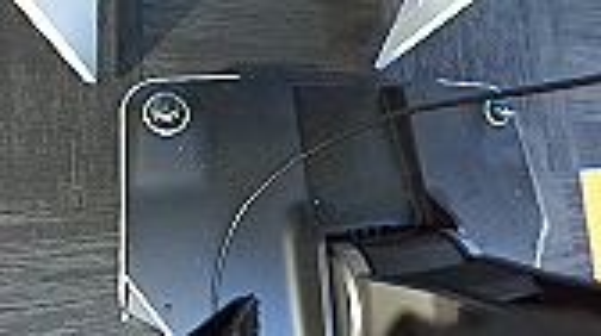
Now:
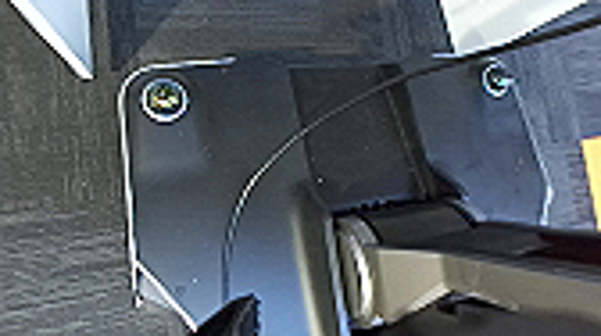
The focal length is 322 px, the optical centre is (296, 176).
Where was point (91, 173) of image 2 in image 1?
[87, 177]
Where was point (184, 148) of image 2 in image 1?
[182, 163]
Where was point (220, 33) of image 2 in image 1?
[226, 45]
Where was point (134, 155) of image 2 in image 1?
[131, 169]
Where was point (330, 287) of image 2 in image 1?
[320, 318]
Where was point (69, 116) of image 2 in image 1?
[70, 119]
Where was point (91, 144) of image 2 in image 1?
[89, 148]
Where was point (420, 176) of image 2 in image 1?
[417, 202]
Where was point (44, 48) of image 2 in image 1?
[49, 50]
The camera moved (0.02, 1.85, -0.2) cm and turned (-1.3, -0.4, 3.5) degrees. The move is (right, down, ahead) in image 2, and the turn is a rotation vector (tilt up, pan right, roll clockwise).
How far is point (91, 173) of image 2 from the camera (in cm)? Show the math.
Same point in image 1: (87, 177)
Lens distortion: small
Corrected for the turn = (87, 177) rotated by (1.3, 0.4, -3.5) degrees = (90, 182)
Shift in y = 182 - 173 = 9 px, too small to triangulate
Estimated depth ~ 60.5 cm
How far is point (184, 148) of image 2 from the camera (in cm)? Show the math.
Same point in image 1: (182, 163)
Lens distortion: small
Corrected for the turn = (182, 163) rotated by (1.3, 0.4, -3.5) degrees = (184, 163)
Shift in y = 163 - 148 = 15 px
Pixels from centre = 163 - 176 = -13 px
Depth = (focal length * move down - pixels from centre * move ahead) / shift = (322 * 1.85 - (-13) * (-0.2)) / 15 = (595.7 - 2.6) / 15 = 593.1 / 15 = 39.5 cm
